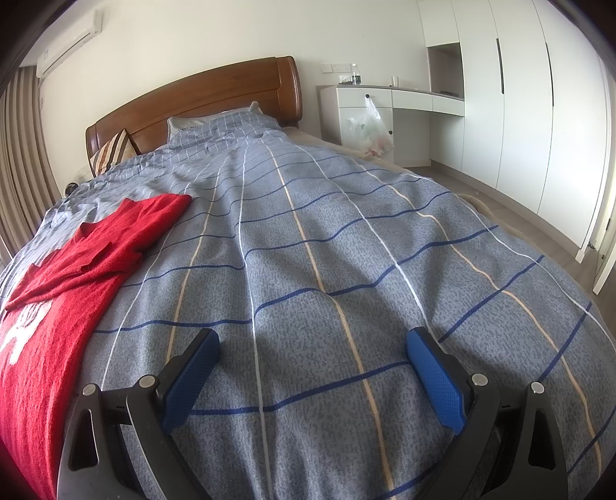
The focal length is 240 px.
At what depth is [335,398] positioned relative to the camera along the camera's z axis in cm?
8.0

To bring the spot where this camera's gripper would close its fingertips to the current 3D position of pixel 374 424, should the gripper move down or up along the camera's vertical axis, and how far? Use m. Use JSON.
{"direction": "down", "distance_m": 0.022}

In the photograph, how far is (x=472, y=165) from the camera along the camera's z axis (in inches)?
60.93

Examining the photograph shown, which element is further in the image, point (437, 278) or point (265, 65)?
point (265, 65)

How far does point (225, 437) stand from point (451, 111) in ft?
7.068

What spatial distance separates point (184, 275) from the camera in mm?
154

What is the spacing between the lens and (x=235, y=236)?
0.632 ft

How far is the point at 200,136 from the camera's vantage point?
1117 mm

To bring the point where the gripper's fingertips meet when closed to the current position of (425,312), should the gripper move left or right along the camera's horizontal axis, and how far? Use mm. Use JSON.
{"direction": "right", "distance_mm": 53}

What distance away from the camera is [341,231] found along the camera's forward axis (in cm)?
16.4

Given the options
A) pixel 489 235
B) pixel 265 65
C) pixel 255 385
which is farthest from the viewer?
pixel 265 65

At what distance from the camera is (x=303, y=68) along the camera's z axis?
1.389 meters

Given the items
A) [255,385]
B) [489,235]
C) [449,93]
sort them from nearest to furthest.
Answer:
[255,385] < [489,235] < [449,93]

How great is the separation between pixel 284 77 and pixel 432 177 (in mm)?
1520

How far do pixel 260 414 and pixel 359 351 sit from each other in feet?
0.162

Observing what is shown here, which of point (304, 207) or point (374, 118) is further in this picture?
point (374, 118)

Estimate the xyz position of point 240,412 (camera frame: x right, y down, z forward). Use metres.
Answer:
(-0.029, 0.062, 0.081)

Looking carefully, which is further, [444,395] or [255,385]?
[255,385]

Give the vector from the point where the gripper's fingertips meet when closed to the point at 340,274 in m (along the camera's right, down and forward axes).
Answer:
(0.015, -0.031, 0.004)

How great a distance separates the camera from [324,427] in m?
0.071

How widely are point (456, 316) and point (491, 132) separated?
2010mm

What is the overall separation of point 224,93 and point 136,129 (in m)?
0.732

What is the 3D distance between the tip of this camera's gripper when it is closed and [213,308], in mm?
59

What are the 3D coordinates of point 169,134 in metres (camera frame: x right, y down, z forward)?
(-0.934, -0.853, 1.191)

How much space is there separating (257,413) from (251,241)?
0.123 metres

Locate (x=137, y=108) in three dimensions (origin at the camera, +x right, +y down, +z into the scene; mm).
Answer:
(-1303, -1165, 1120)

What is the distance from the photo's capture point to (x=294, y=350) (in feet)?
0.325
